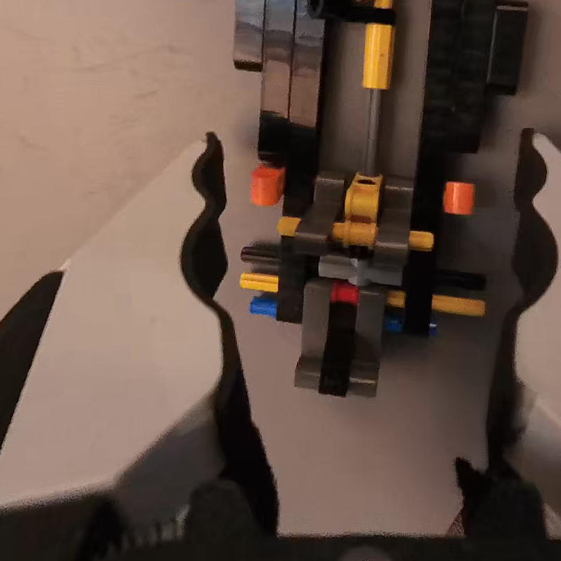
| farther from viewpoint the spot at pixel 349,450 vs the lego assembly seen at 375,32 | The spot at pixel 349,450 |
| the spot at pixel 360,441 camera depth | 195 millimeters |
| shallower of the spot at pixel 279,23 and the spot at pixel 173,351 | The spot at pixel 173,351 |
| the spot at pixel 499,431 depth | 79 millimeters |
